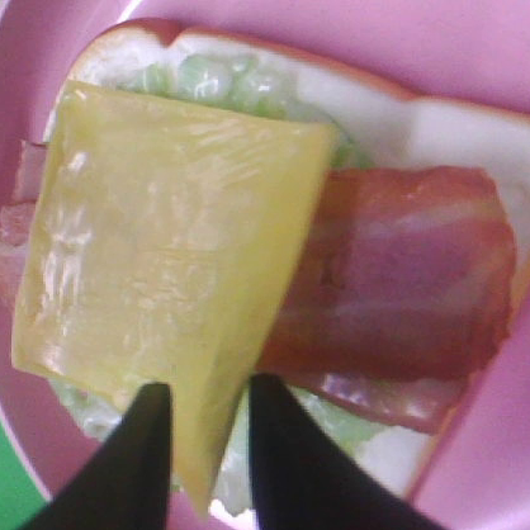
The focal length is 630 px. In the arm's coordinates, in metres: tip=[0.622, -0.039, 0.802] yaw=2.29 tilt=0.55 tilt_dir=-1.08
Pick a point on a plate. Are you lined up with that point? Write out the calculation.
Plate: at (511, 481)
Spot straight below the gripper: (221, 405)
Offset right in the image ≈ 0.053 m
Offset up in the image ≈ -0.025 m
Image right, in the arm's axes = (cos(yaw), sin(yaw)) = (cos(2.29), sin(2.29)) = (-0.659, 0.752)
Image up, in the arm's axes = (-sin(yaw), cos(yaw)) = (-0.752, -0.659)
Move = offset right · image right + offset up · image up = 0.053 · (-0.659, 0.752) + (-0.025) · (-0.752, -0.659) = (-0.016, 0.056) m
New position = tip + move = (0.622, -0.039) + (-0.016, 0.056) = (0.606, 0.017) m
Length of the move = √((-0.016)² + 0.056²) = 0.058 m
Lined up (within 0.02 m)? 0.058 ≥ 0.02, so no
